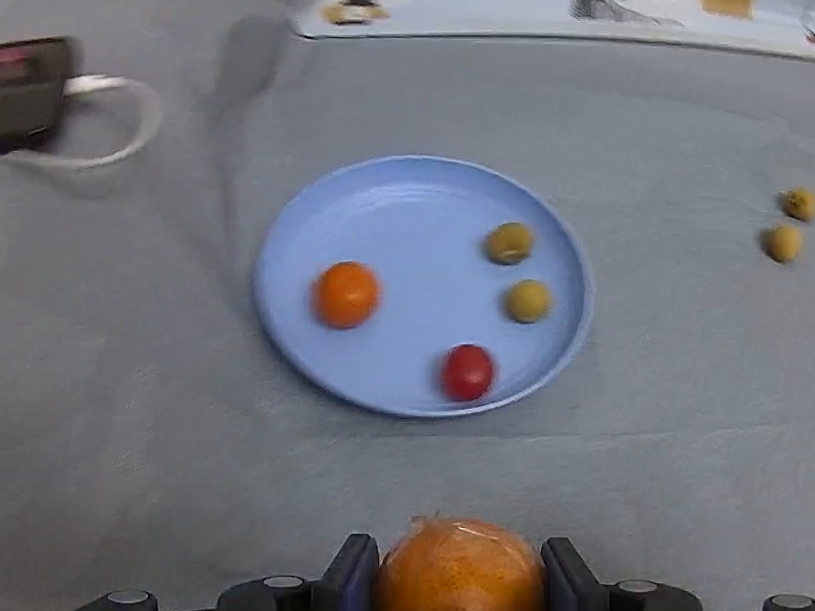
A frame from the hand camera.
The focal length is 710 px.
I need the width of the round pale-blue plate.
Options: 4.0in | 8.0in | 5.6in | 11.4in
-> 8.0in
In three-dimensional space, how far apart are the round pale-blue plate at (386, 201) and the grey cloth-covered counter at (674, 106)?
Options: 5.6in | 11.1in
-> 11.1in
